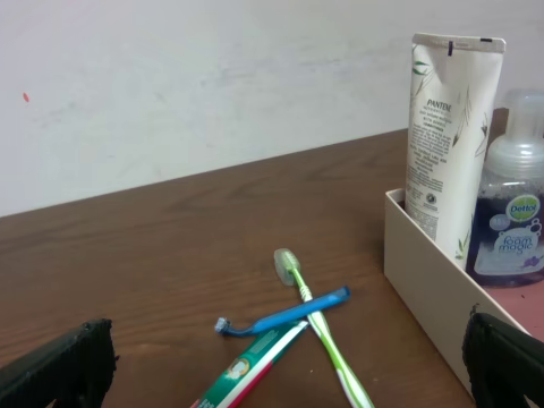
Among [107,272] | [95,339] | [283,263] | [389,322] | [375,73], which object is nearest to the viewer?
[95,339]

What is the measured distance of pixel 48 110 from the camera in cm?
53.8

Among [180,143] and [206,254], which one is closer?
[206,254]

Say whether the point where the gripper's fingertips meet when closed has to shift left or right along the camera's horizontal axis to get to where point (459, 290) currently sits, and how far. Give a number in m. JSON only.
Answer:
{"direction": "right", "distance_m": 0.115}

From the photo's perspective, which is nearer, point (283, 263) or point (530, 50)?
point (283, 263)

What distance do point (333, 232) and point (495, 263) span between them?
0.564ft

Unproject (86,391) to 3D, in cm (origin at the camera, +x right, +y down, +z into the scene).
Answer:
(-4.2, 4.3, 8.4)

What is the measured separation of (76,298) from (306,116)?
1.401 ft

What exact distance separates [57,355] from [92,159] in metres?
0.571

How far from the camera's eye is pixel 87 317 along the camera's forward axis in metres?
0.367

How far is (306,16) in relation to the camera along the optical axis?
21.41 inches

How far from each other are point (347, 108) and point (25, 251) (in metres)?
0.526

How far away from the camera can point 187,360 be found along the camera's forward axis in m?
0.305

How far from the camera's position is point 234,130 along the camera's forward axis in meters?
0.605

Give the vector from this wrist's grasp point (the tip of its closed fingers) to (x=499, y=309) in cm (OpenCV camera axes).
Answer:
(11.8, 2.2, 9.4)

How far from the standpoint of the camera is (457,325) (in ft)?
0.779

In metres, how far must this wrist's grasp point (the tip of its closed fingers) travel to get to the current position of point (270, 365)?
0.210

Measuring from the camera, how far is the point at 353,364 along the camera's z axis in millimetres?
280

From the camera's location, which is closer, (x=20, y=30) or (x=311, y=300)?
(x=311, y=300)

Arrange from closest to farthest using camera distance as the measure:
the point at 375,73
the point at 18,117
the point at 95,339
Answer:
the point at 95,339, the point at 18,117, the point at 375,73

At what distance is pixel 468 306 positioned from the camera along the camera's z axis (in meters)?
0.218

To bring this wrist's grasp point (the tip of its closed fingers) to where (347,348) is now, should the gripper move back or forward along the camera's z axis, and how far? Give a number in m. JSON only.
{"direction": "forward", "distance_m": 0.197}

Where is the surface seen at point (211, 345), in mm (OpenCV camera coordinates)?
(-52, 121, 316)

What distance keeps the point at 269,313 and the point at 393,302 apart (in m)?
0.113

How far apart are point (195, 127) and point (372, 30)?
31.8 cm

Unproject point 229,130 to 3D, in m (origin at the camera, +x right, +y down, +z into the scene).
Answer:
(-0.069, -0.119, 0.604)

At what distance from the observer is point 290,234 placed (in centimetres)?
44.0
